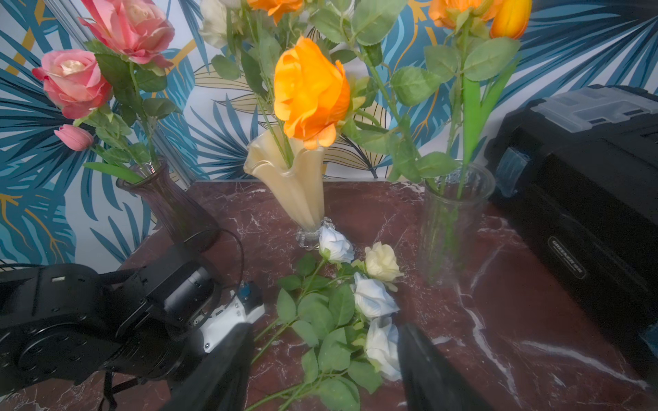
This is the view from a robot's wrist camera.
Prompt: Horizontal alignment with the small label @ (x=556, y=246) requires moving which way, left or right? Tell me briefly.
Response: With respect to the fingers, the small label @ (x=556, y=246) is located on the right.

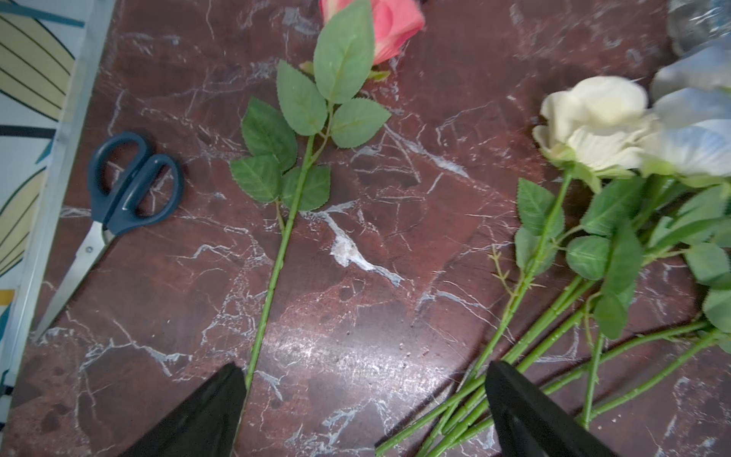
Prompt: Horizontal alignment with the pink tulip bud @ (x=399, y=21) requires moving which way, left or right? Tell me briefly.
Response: With respect to the fingers, the pink tulip bud @ (x=399, y=21) is located on the right.

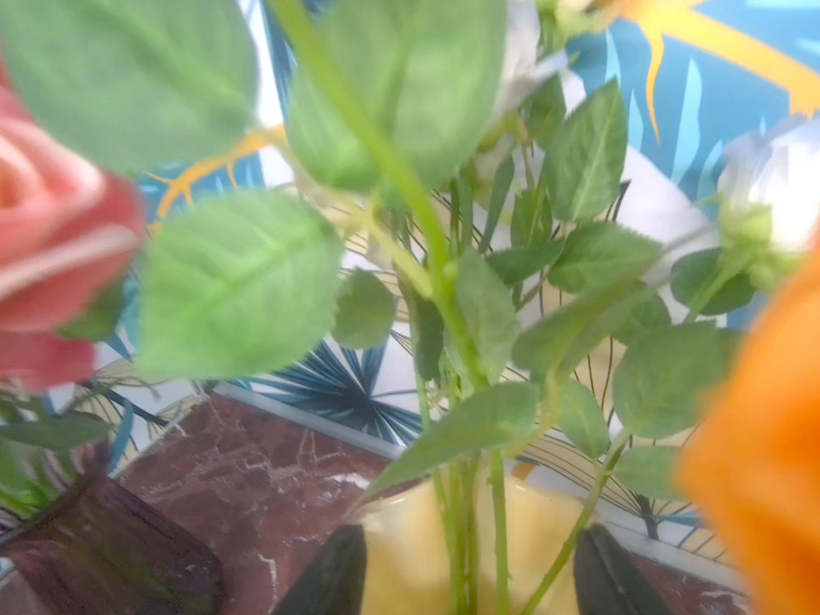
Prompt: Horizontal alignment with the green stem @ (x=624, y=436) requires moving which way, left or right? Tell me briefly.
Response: With respect to the fingers, the green stem @ (x=624, y=436) is located on the right.

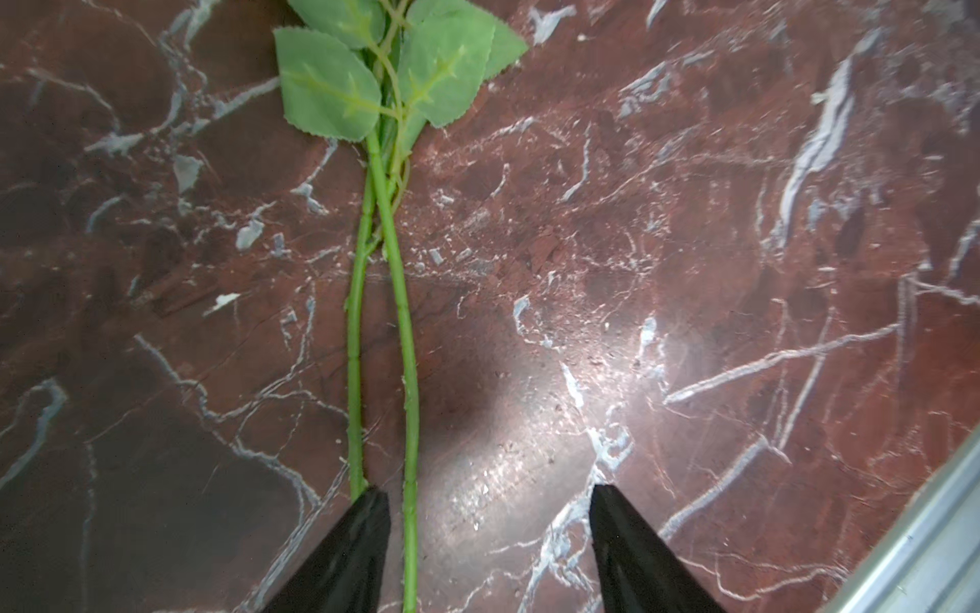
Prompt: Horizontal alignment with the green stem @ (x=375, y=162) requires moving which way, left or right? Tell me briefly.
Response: With respect to the fingers, the green stem @ (x=375, y=162) is located on the left.

